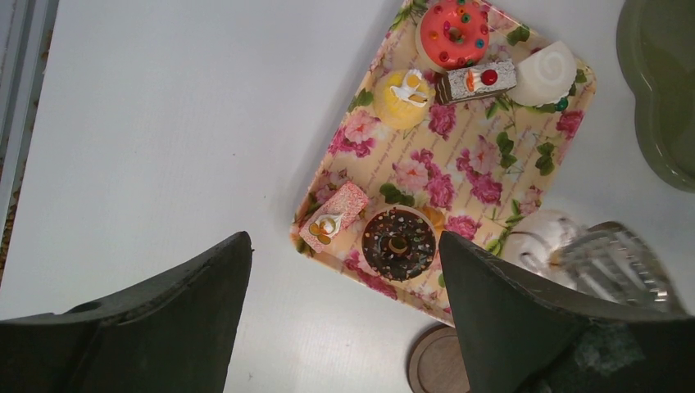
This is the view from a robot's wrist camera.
**Should someone behind the camera, looking the same way, grab the red donut seen at (452, 34) with their right or left hand to avoid reaching across their body?**
right

**Would a line sliding down from the top of the photo reach the yellow pastry before the chocolate donut seen at (399, 241)?**
yes

**Where would you grab the red donut seen at (452, 34), its right or left side, to pull it in toward the middle of the image?**
left

